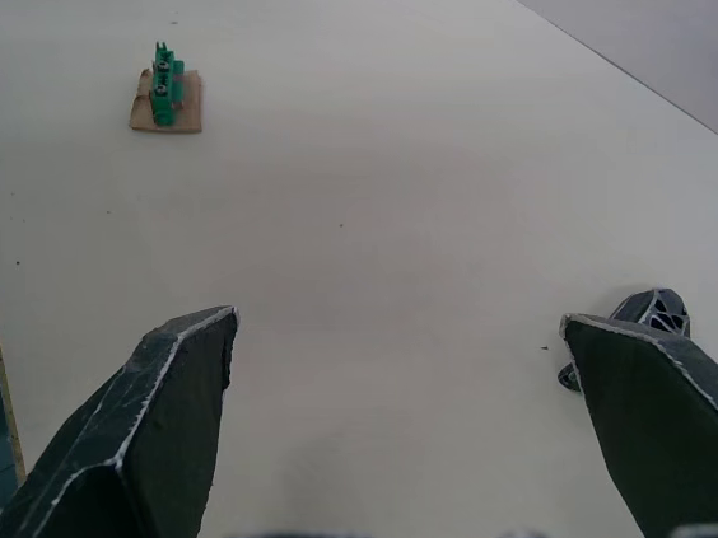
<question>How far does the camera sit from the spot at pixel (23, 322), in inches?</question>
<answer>About 6 inches</answer>
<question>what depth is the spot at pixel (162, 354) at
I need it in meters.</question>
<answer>About 0.07 meters</answer>
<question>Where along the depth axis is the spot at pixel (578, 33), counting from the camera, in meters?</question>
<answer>About 0.38 meters</answer>
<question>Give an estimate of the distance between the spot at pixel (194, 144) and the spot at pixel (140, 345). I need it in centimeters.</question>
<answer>About 16 centimeters</answer>
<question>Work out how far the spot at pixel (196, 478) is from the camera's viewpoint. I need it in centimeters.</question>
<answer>About 8 centimeters</answer>
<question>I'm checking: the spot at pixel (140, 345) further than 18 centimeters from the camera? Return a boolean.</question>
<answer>False</answer>
